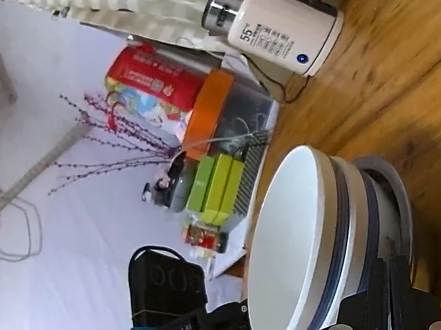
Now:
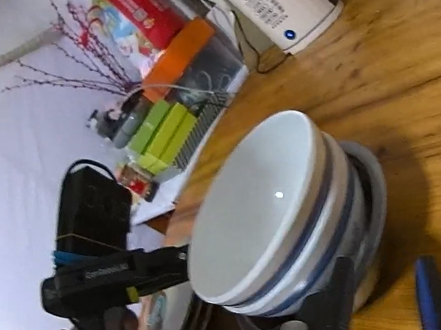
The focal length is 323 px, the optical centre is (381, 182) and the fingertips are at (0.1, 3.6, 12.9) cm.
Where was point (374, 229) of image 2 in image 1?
[406, 236]
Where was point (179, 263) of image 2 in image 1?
[243, 315]
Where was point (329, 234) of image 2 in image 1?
[361, 255]
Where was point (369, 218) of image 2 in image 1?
[400, 227]
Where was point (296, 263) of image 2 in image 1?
[336, 290]
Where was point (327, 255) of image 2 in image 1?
[365, 273]
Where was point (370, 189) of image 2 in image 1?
[395, 197]
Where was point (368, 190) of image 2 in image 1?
[393, 198]
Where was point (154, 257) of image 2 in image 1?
[217, 315]
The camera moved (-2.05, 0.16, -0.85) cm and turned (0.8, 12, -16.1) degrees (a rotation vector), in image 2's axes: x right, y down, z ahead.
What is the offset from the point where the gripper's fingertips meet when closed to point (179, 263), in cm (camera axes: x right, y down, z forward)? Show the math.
In image 1: (243, 315)
Lens distortion: too large to triangulate
Depth: about 18.5 cm
Right of the camera: about -13.8 cm
Down from the camera: about 5.6 cm
From the fingertips = (right, down, depth) - fingertips = (-13.8, 5.6, 18.5) - (0.1, 3.6, 12.9) = (-13.9, 2.0, 5.6) cm
Would the fingertips close on that exact spot? no
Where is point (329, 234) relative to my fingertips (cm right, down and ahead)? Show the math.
In image 1: (361, 255)
Lens distortion: small
With the camera's turn undone = (361, 255) rotated by (-0.8, -12, 16.1) degrees = (270, 244)
Shift in x = 270 - 329 = -59 px
Pixels from centre = 270 - 381 = -111 px
Depth = (focal length * move right - pixels from centre * move ahead) / shift = (323 * (-2.05) - (-111) * (-0.85)) / (-59) = (-662.15 - 94.35) / (-59) = -756.5 / (-59) = 12.8 cm
Right of the camera = (x - centre x) * depth / focal length = (329 - 381) * 12.8 / 323 = -2.1 cm
Down from the camera = (y - centre y) * depth / focal length = (234 - 182) * 12.8 / 323 = 2.1 cm
From the fingertips = (right, down, depth) - fingertips = (-2.1, 2.1, 12.8) - (0.1, 3.6, 12.9) = (-2.2, -1.5, -0.1) cm
Would the fingertips close on that exact spot? maybe
